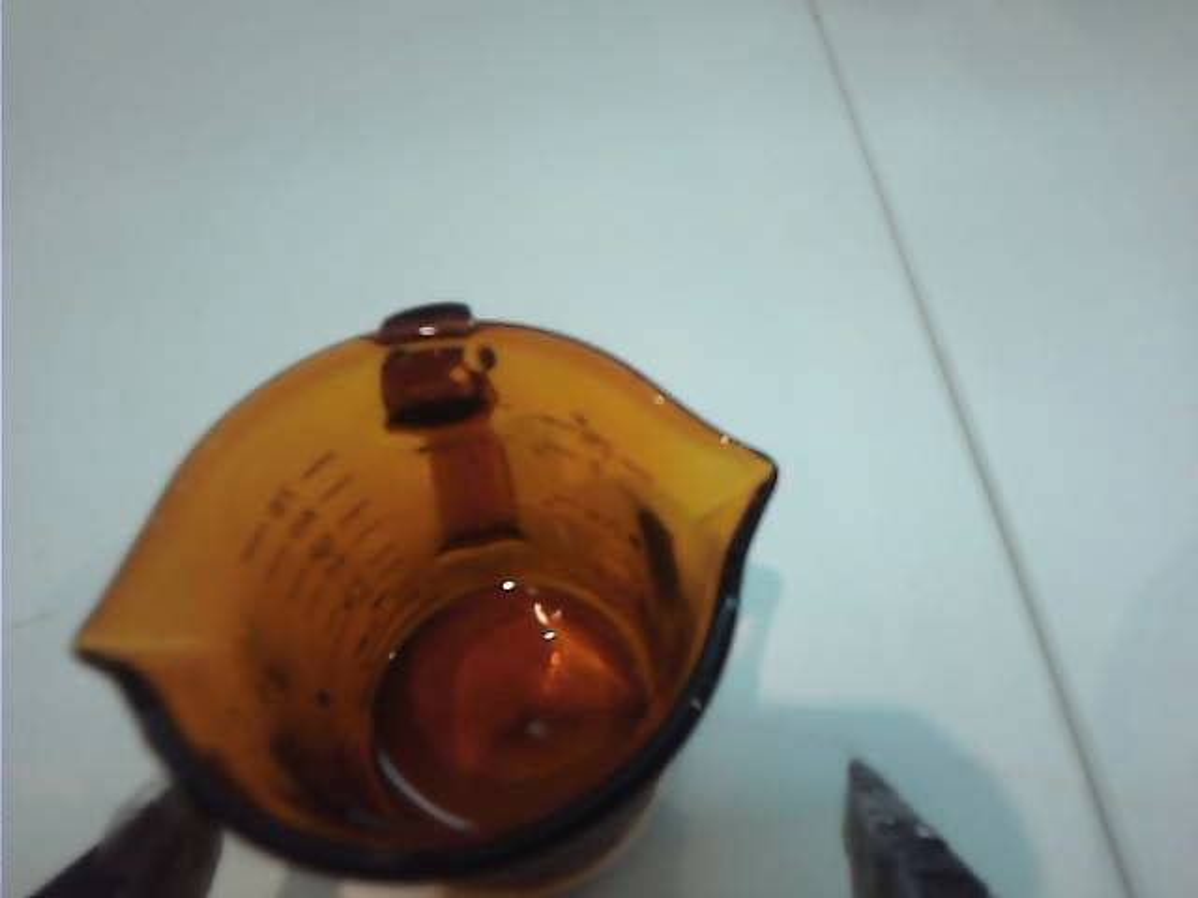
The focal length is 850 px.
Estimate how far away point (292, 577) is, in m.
0.10
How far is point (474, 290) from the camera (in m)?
0.18
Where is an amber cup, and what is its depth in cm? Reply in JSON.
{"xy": [452, 599], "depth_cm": 14.4}
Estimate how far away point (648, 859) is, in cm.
12.5
